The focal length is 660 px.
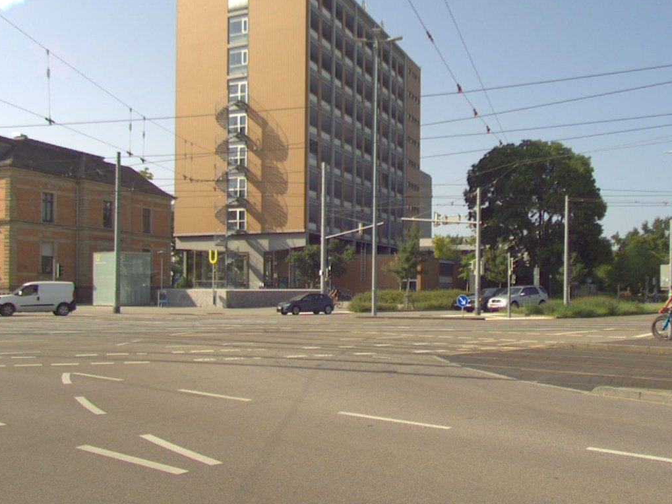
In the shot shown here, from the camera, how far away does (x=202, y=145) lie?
3100 inches

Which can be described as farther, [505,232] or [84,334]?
[505,232]

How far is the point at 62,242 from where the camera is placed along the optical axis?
5721 centimetres

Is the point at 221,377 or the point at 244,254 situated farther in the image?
the point at 244,254

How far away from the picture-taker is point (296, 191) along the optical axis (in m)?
73.4

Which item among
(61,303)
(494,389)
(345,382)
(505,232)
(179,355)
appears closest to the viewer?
(494,389)

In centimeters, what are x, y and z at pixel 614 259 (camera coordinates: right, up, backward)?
(3348, -88, -7927)

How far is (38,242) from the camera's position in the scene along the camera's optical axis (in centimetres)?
5490

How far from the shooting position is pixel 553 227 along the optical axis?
245ft

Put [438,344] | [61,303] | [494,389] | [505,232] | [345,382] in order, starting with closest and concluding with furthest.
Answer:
1. [494,389]
2. [345,382]
3. [438,344]
4. [61,303]
5. [505,232]

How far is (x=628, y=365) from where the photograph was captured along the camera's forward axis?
1386 cm

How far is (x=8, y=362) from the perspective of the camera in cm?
1348

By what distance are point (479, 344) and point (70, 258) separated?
48.0 meters

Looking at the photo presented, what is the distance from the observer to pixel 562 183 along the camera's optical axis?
250ft

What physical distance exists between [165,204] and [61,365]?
58702 millimetres

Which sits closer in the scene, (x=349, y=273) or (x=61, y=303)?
(x=61, y=303)

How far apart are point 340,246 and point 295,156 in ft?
35.9

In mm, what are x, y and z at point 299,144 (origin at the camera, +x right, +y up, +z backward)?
(-4090, 11566, -73588)

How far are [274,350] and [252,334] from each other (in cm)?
611

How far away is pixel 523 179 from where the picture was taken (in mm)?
79374

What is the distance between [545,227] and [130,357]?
66955 millimetres

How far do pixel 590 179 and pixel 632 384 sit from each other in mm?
71424

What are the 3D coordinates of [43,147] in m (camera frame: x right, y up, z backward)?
(-26.27, 9.13, -59.23)
